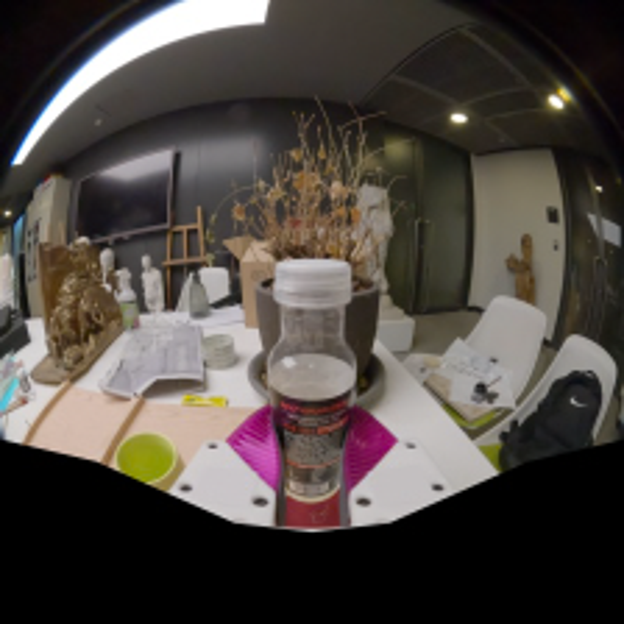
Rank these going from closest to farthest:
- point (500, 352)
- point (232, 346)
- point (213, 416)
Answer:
point (213, 416)
point (232, 346)
point (500, 352)

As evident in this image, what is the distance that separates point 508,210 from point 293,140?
9.846ft

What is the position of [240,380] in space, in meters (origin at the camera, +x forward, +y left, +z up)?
(0.485, 0.154, -0.147)

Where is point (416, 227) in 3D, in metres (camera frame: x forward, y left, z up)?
(2.848, -1.343, 1.092)

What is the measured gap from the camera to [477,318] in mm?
3052

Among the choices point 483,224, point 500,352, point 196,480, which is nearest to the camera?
point 196,480

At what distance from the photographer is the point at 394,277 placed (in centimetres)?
298.8

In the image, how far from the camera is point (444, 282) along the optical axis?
3.188 meters

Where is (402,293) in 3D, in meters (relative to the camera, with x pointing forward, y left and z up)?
(3.085, -1.181, 0.223)

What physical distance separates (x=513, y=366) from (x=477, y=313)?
120.17 inches

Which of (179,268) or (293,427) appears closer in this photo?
(293,427)

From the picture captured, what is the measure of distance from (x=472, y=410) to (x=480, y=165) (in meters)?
3.894

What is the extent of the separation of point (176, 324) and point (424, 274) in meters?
3.105

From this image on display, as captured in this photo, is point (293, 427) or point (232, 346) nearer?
point (293, 427)

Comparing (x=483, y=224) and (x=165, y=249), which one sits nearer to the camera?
(x=165, y=249)

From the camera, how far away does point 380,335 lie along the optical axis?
2.199 meters

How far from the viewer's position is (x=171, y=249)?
6.989ft

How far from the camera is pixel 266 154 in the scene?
6.895 ft

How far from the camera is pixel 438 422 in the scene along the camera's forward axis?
345 mm

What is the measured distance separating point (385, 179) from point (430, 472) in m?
3.104

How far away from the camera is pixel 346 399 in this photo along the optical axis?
0.364 ft

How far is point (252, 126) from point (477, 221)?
3.467 metres

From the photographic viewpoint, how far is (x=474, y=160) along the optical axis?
267.0 centimetres
